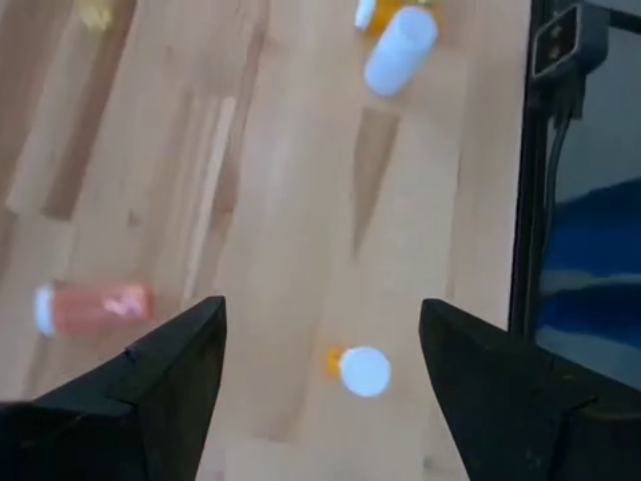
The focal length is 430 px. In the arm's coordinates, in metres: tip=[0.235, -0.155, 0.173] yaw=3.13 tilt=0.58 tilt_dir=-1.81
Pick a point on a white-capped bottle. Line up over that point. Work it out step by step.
White-capped bottle: pixel (406, 40)
Going straight down, the gripper lands at: (267, 330)
Error right in the picture ≈ 0.082 m
Error up in the picture ≈ 0.184 m
Picture right, in the arm's axes = (cos(yaw), sin(yaw)) = (cos(3.13), sin(3.13)) = (-1.000, 0.012)
Picture up, in the arm's axes = (-sin(yaw), cos(yaw)) = (-0.012, -1.000)
Move = error right * picture right + error up * picture up = 0.082 * (-1.000, 0.012) + 0.184 * (-0.012, -1.000) = (-0.084, -0.183) m
New position = tip + move = (0.235, -0.155) + (-0.084, -0.183) = (0.151, -0.338) m
Length of the move = sqrt((-0.084)^2 + (-0.183)^2) = 0.201 m
Lined up already (within 0.02 m)? 0.201 >= 0.02, so no
